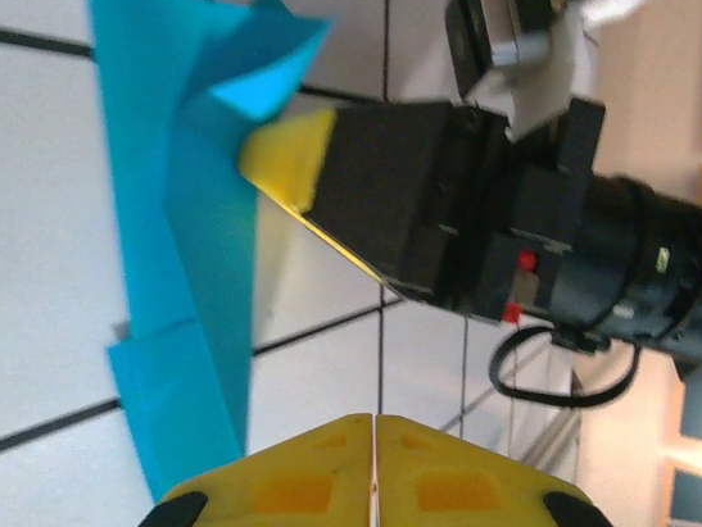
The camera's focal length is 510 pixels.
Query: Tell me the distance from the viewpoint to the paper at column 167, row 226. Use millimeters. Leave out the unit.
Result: 158
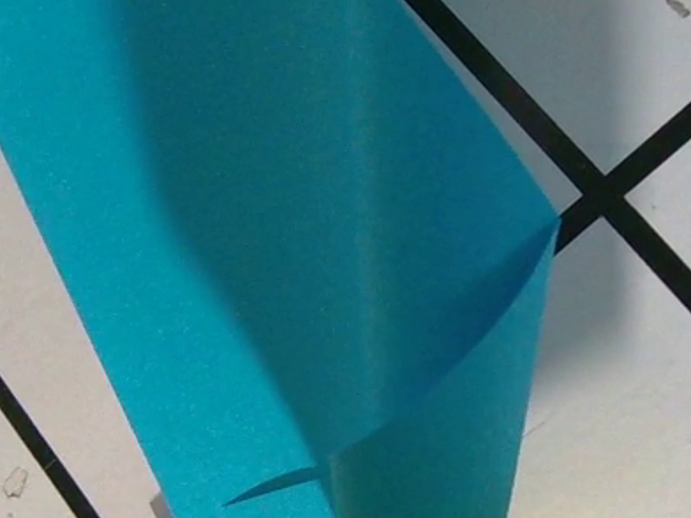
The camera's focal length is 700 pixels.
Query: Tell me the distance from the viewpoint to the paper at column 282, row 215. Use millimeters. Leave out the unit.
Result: 109
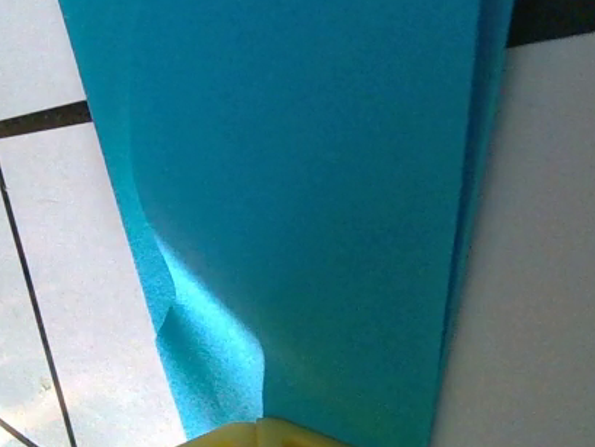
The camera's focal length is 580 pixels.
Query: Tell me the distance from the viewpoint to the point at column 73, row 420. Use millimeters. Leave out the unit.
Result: 149
